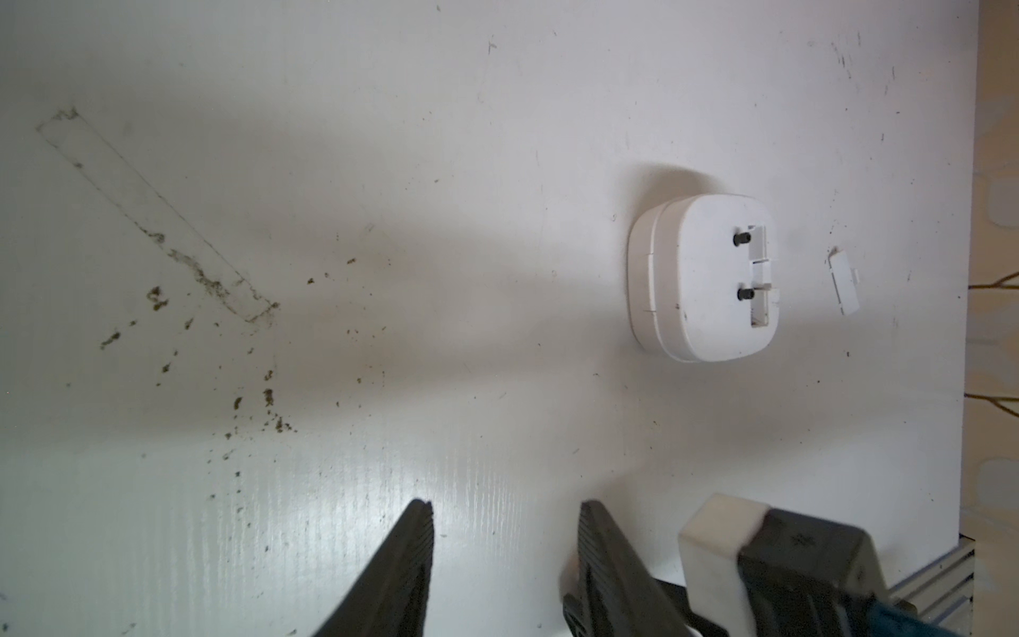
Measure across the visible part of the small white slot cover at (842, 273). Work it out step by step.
Physical span ≈ 6.3 cm
Opposite edges: (836, 247), (853, 312)
Apparent span = sqrt((853 - 836)^2 + (312 - 247)^2) = 67 px
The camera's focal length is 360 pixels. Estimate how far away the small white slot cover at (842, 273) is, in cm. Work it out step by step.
Distance = focal length * physical span / apparent span = 360 * 6.3 / 67 = 33.9 cm
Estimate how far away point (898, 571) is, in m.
0.382
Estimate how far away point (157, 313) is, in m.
0.128
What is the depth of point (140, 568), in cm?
12.7
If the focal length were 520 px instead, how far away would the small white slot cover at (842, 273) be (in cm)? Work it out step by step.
Distance = focal length * physical span / apparent span = 520 * 6.3 / 67 = 48.9 cm
